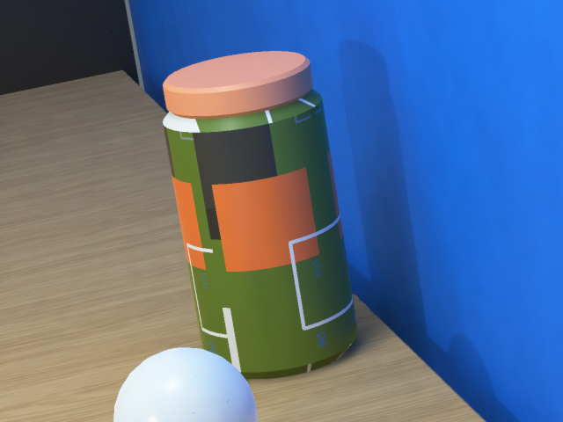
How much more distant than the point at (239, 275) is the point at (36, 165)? 0.500 metres more distance.
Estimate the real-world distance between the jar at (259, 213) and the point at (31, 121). 0.676 metres
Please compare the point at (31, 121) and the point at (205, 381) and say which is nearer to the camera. Pretty sure it's the point at (205, 381).
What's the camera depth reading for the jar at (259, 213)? 1.009 metres, roughly.
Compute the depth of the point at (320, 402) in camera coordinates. Looks like 1.000 metres.
